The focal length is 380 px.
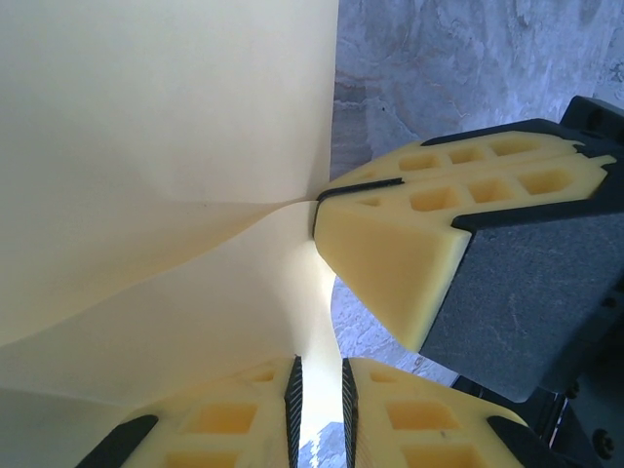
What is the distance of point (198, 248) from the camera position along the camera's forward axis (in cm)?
8.0

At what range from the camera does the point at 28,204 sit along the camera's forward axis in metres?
0.054

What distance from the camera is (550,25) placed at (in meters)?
0.233

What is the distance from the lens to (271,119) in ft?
0.277

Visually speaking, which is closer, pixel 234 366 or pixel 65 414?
pixel 65 414

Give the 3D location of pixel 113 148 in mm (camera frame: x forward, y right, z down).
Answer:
(61, -33, -14)

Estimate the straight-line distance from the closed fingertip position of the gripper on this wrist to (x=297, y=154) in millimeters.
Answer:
55

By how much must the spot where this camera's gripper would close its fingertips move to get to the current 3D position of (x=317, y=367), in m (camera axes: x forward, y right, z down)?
(0.039, -0.001, 0.011)

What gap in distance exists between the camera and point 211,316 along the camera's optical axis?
87 millimetres

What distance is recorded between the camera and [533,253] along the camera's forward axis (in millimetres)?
73

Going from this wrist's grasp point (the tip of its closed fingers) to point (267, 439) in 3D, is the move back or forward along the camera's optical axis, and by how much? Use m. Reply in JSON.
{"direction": "back", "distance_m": 0.036}

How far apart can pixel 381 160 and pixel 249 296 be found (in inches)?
2.07

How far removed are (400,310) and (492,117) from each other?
157 millimetres

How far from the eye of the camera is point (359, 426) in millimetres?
63

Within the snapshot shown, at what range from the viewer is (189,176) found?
7.3cm

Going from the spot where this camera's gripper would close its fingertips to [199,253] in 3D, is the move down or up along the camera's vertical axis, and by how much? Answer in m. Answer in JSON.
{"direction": "up", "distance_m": 0.031}

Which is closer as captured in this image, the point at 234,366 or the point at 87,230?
the point at 87,230

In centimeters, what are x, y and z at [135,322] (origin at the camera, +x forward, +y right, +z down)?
(7.3, -3.5, 1.7)

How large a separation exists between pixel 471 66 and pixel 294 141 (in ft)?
0.358

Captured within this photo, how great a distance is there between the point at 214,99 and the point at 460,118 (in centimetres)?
12.8

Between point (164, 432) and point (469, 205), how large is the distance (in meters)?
0.070

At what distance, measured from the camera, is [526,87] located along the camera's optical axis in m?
0.231

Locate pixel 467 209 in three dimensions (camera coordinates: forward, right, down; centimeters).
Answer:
(7.9, 3.1, -0.5)

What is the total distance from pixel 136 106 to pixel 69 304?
0.034 meters

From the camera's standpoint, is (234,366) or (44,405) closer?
(44,405)
